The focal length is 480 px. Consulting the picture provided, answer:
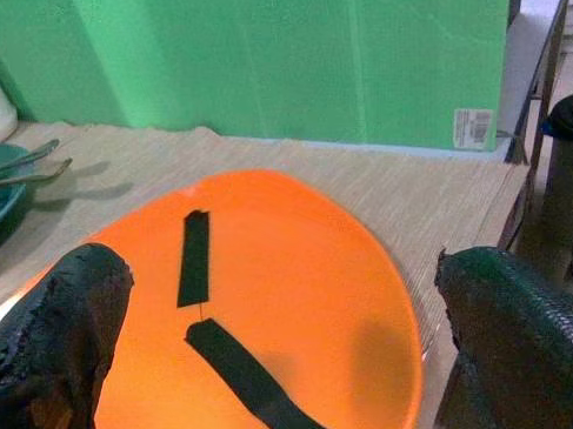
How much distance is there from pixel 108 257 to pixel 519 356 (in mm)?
73

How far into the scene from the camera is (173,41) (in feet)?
1.22

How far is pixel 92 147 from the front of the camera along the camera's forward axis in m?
0.45

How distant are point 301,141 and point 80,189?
0.19 meters

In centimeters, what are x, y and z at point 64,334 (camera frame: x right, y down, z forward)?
(-3.3, 1.8, 6.8)

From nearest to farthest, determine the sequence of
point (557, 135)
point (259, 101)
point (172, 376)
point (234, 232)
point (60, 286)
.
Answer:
point (60, 286)
point (172, 376)
point (234, 232)
point (259, 101)
point (557, 135)

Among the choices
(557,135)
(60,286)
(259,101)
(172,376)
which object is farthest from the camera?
(557,135)

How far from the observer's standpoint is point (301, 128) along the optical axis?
364 mm

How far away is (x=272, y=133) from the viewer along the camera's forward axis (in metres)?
0.38

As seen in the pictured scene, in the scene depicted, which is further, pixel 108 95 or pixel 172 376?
pixel 108 95

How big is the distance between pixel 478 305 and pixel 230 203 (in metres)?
0.23

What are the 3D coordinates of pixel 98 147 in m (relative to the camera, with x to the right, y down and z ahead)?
(-0.180, -0.064, 0.444)

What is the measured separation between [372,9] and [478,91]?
7.8 cm

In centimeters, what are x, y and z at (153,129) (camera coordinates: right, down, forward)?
(-12.7, -8.0, 44.7)

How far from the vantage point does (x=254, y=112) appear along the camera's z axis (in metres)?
0.38

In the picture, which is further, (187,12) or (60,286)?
(187,12)

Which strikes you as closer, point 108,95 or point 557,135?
point 108,95

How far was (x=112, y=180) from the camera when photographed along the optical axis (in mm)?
384

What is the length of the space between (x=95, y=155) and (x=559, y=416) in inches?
16.89

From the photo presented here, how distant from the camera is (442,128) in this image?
0.31m

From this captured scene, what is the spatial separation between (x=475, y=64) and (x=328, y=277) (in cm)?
15.0

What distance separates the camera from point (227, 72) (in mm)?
365

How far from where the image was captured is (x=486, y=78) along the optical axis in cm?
28.1
